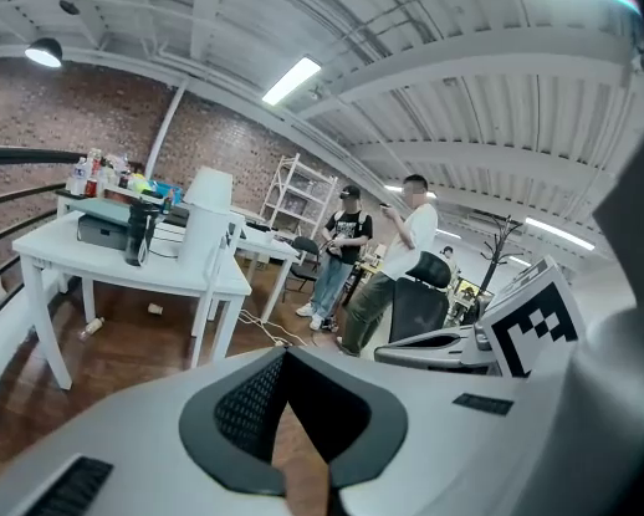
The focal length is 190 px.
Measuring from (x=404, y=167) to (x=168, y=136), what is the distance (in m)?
4.15

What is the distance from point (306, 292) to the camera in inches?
109.87

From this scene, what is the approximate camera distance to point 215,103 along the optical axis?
2248mm

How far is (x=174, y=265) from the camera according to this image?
517 mm

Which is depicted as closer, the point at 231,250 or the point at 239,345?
the point at 231,250

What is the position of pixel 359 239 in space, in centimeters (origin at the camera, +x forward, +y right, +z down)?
(179.4, 36.3, -17.6)

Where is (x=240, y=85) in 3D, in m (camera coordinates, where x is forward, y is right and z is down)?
(1.953, -1.087, -2.555)

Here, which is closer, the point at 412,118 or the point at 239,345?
the point at 239,345

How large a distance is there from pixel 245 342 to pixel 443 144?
146.80 inches

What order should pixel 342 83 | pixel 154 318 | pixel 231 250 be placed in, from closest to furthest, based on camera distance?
pixel 231 250 → pixel 154 318 → pixel 342 83

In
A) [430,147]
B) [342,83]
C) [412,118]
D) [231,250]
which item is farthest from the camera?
[430,147]

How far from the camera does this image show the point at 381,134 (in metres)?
3.14

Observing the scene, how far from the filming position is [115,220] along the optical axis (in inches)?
14.85

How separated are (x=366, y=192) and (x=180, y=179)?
4.46 meters

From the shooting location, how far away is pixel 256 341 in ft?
4.64

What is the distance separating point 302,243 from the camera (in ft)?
8.38

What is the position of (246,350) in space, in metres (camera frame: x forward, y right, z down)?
(1.273, -0.548, 0.710)

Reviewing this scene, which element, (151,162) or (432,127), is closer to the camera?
(151,162)

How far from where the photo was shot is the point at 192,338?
42.31 inches

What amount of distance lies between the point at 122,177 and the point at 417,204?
6.969 feet

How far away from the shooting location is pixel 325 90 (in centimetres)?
183.1

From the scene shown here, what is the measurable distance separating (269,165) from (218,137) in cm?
109.0

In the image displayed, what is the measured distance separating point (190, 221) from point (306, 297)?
225.2cm
